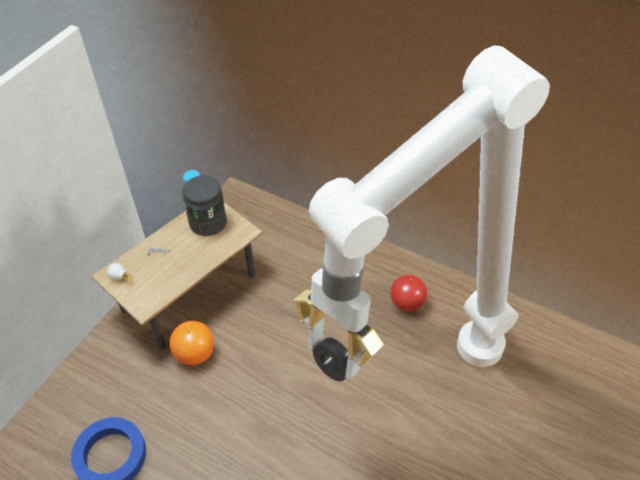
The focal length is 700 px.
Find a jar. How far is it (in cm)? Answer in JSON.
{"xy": [204, 205], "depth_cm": 121.8}
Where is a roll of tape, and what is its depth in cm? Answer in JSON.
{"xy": [331, 358], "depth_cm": 97.5}
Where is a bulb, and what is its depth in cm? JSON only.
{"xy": [118, 272], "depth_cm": 120.3}
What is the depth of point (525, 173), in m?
2.423
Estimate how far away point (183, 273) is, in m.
1.230
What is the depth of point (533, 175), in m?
2.417
